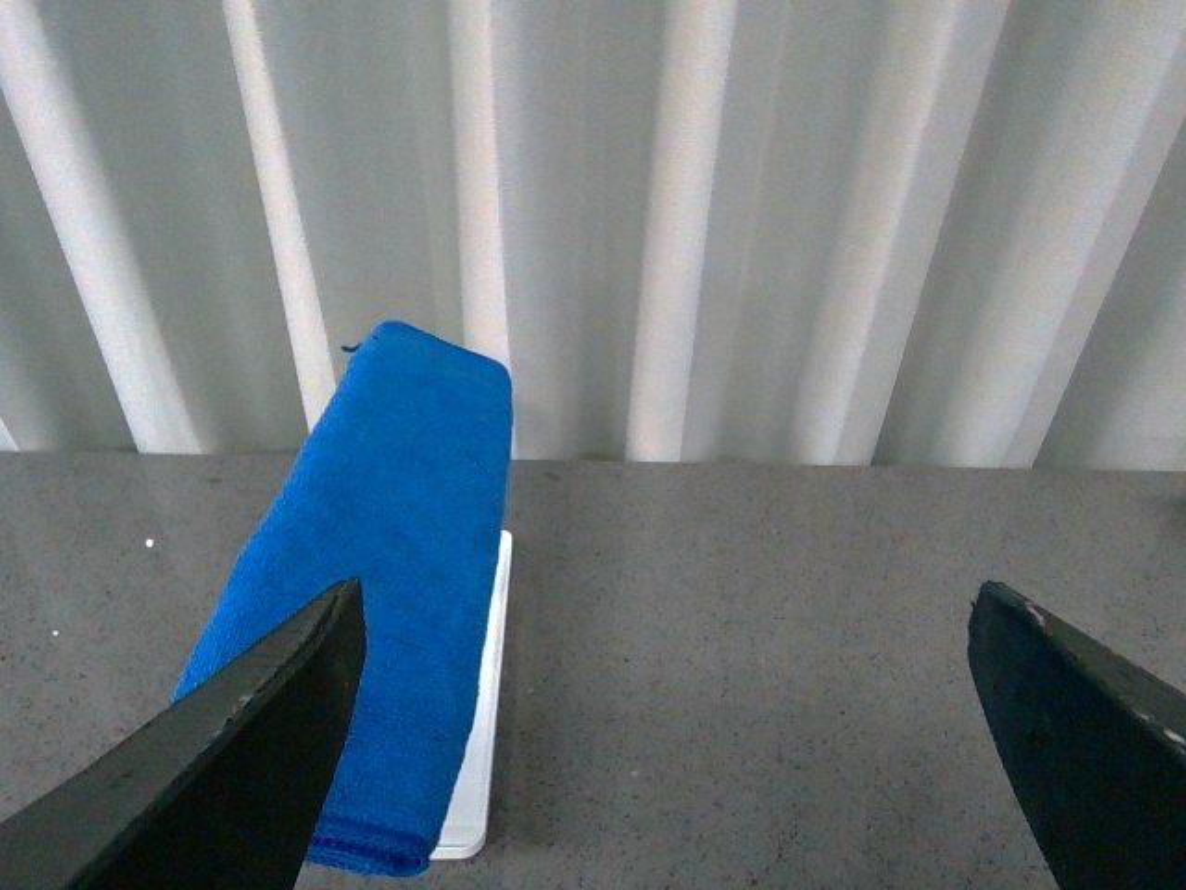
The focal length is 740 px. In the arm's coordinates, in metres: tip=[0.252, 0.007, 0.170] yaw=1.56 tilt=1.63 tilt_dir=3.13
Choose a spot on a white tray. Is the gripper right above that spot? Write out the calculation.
White tray: at (464, 835)
Spot straight below the gripper: below the picture
Error right in the picture: about -0.065 m
Error up in the picture: about 0.165 m
Picture right, in the arm's axes = (cos(yaw), sin(yaw)) = (cos(1.56), sin(1.56)) = (0.011, 1.000)
Picture up, in the arm's axes = (-sin(yaw), cos(yaw)) = (-1.000, 0.011)
Move = error right * picture right + error up * picture up = -0.065 * (0.011, 1.000) + 0.165 * (-1.000, 0.011) = (-0.166, -0.063) m
Goal = tip + move = (0.252, 0.007) + (-0.166, -0.063) = (0.086, -0.056) m
Length of the move = sqrt((-0.166)^2 + (-0.063)^2) = 0.178 m
Lined up (within 0.02 m)? 0.178 >= 0.02, so no
